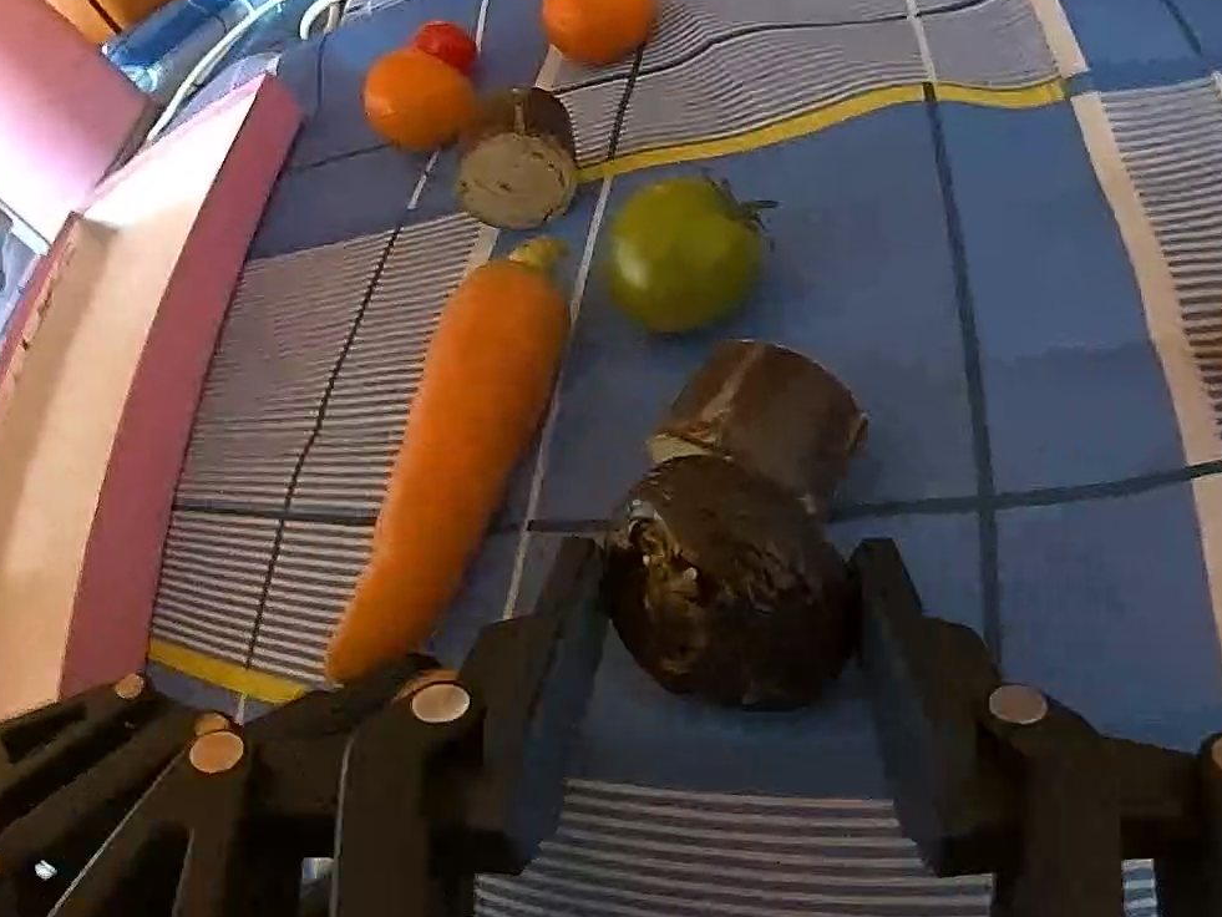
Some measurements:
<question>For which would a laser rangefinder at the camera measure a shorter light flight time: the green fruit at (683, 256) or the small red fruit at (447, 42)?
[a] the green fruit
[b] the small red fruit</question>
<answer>a</answer>
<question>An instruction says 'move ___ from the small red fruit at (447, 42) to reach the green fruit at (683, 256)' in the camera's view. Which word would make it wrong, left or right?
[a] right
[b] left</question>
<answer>b</answer>
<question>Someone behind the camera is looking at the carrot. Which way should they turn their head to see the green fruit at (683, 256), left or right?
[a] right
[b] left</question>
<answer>a</answer>
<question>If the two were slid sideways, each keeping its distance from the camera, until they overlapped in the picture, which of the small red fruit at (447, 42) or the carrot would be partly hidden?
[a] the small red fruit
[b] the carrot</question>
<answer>a</answer>
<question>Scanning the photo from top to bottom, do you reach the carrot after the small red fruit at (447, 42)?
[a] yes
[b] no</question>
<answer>a</answer>
